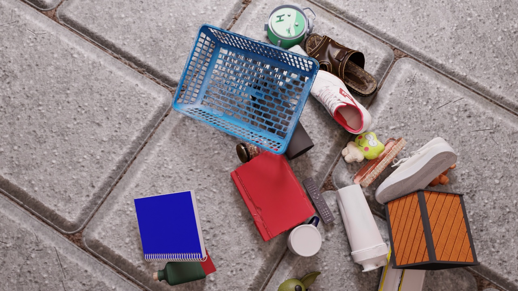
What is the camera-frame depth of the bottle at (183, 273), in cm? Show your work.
Edges: (154, 275), (206, 274)
Physical size across the view ≈ 13.5 cm
Apparent size = √((206 − 154)² + (275 − 274)²) = 52 px
Focal length ≈ 370 px
Distance = focal length × physical size ÷ apparent size = 370 × 13.5 ÷ 52 = 96.1 cm
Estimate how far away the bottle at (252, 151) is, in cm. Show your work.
Edges: (240, 161), (262, 148)
Physical size across the view ≈ 7.1 cm
Apparent size = √((262 − 240)² + (161 − 148)²) = 26 px
Distance = focal length × physical size ÷ apparent size = 370 × 7.1 ÷ 26 = 101.0 cm
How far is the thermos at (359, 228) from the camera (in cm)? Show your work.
Edges: (344, 187), (375, 269)
Physical size across the view ≈ 23.5 cm
Apparent size = √((375 − 344)² + (269 − 187)²) = 88 px
Distance = focal length × physical size ÷ apparent size = 370 × 23.5 ÷ 88 = 98.8 cm
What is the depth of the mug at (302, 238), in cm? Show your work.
Edges: (313, 216), (313, 255)
Physical size across the view ≈ 10.3 cm
Apparent size = 255 − 216 = 39 px
Distance = focal length × physical size ÷ apparent size = 370 × 10.3 ÷ 39 = 97.7 cm
